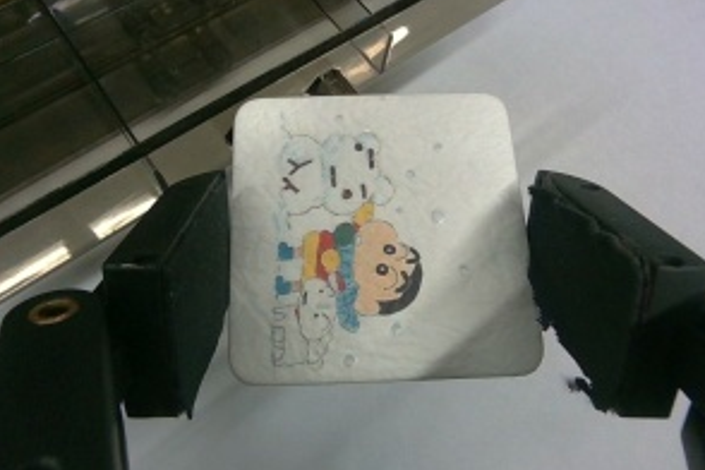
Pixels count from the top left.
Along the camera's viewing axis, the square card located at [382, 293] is 86 mm out.
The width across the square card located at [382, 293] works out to 50 mm.
